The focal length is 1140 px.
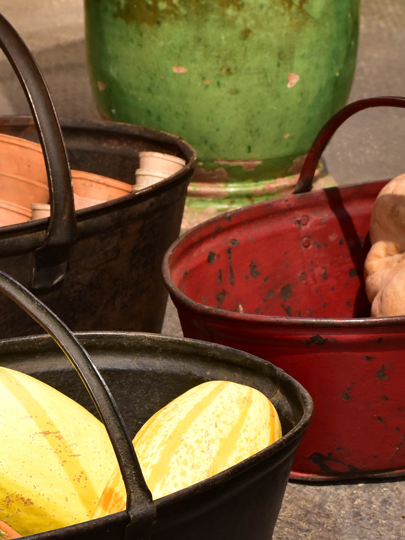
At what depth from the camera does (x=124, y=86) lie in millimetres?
2416

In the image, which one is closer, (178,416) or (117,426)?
(117,426)

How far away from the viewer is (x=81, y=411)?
1.35 meters

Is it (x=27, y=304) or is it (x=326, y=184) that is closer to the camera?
(x=27, y=304)

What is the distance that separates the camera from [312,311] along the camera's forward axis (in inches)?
79.6

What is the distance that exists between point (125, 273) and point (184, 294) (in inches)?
6.6

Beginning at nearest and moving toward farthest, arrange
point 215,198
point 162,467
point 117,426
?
point 117,426, point 162,467, point 215,198

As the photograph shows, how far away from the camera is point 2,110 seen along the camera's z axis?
10.2 feet

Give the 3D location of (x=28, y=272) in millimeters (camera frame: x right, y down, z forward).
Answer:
(-257, 4, 1663)

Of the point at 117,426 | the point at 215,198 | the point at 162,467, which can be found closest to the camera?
the point at 117,426

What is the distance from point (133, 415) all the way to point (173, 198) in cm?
45

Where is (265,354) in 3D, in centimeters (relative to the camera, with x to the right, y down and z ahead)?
(8, 11, 155)

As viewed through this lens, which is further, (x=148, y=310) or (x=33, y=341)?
(x=148, y=310)

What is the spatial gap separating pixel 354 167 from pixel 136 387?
149 cm

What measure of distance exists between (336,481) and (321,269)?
0.45 meters

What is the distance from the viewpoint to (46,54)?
3587 mm

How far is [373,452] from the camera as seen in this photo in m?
1.63

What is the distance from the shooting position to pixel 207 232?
71.3 inches

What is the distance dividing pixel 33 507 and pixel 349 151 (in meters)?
1.88

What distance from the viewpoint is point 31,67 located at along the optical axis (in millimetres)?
1561

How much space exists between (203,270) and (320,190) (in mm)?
289

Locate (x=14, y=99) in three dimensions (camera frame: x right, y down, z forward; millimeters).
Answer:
(-540, -491, 3237)

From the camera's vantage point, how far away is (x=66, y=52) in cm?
362
